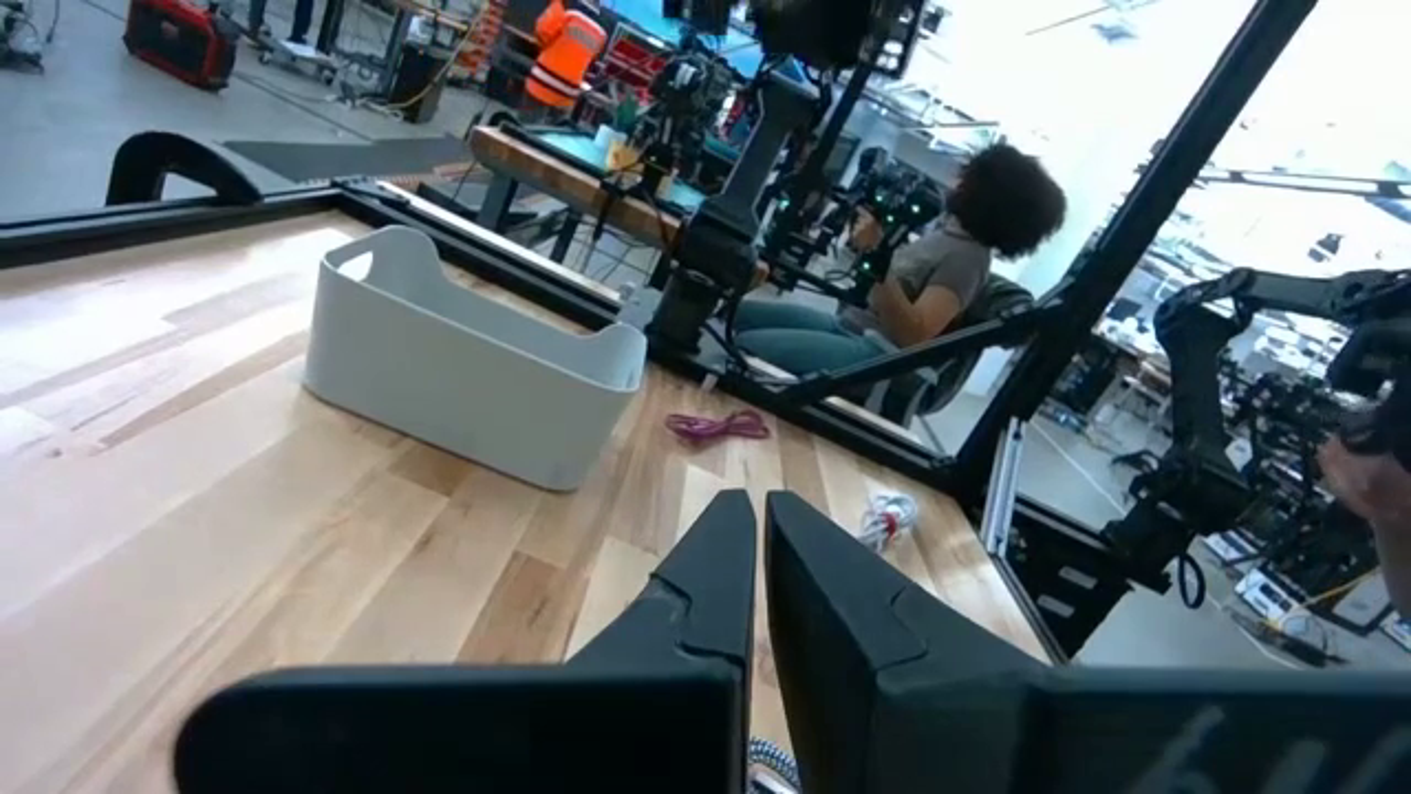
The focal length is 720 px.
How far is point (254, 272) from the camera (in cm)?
53.5
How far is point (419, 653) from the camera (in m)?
0.304
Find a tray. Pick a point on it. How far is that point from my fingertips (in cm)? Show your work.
Where the fingertips would meet: pixel (776, 527), depth: about 11.0 cm
Tray: pixel (461, 362), depth: about 41.8 cm
Ahead = object depth - fingertip depth = 41.8 - 11.0 = 30.8 cm
Right of the fingertips: about -15.6 cm
Down from the fingertips: about -4.2 cm
Total distance = sqrt(ahead^2 + right^2 + down^2) = sqrt(30.8^2 + (-15.6)^2 + (-4.2)^2) = 34.8 cm
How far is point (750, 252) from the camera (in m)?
0.721
